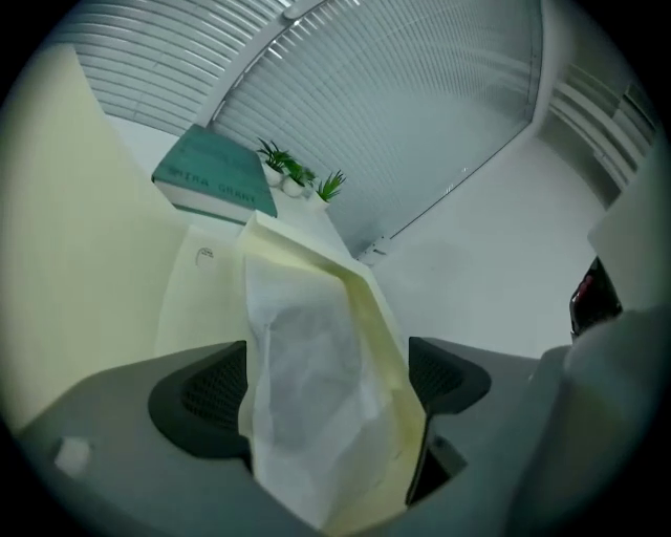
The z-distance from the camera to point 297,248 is 182mm.
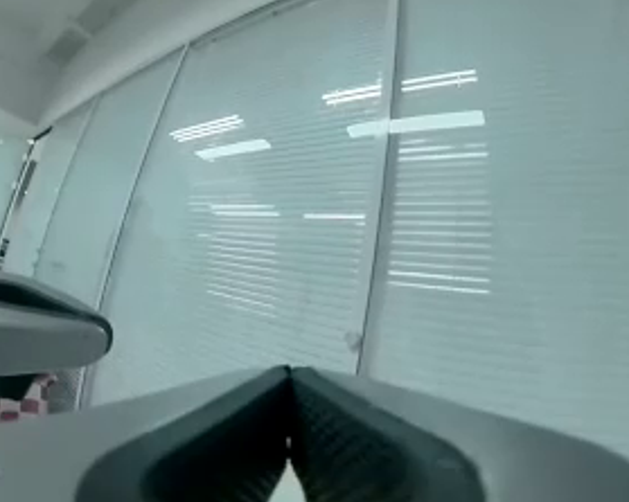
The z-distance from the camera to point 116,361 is 1110mm.
